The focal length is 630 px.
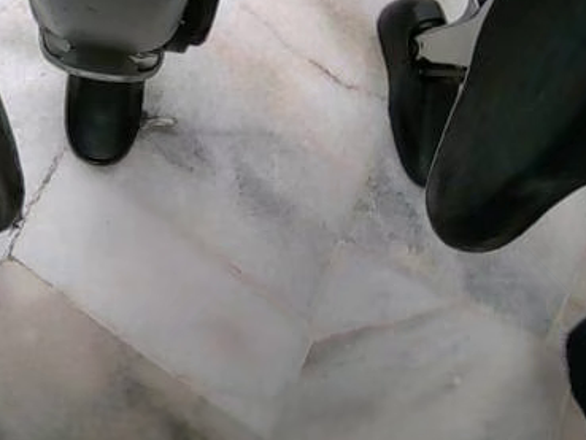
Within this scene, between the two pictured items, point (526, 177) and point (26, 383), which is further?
point (26, 383)

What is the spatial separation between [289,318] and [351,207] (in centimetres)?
12.6

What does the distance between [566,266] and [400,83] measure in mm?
259

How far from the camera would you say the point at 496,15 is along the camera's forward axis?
0.085 metres

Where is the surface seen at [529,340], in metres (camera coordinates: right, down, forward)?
(0.244, 0.127, 0.682)

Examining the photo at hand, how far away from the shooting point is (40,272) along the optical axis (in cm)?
56.1

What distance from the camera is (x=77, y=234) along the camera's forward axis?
1.875 ft

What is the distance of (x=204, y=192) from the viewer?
60.5 cm

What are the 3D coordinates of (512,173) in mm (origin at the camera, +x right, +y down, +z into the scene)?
(27, -6, 84)

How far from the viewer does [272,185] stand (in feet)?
2.044

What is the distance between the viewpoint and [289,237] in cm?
62.5

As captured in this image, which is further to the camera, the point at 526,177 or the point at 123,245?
the point at 123,245

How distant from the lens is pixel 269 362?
61.4 cm

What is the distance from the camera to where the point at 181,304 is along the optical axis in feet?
1.948

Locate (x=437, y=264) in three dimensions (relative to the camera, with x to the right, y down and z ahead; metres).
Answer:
(0.144, 0.046, 0.662)

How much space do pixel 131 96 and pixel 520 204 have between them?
517mm

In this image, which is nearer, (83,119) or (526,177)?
(526,177)

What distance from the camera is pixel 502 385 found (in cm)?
67.4

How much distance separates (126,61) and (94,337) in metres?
0.270

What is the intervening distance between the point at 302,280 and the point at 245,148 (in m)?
0.140

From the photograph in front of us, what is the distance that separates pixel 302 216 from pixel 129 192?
0.169 meters
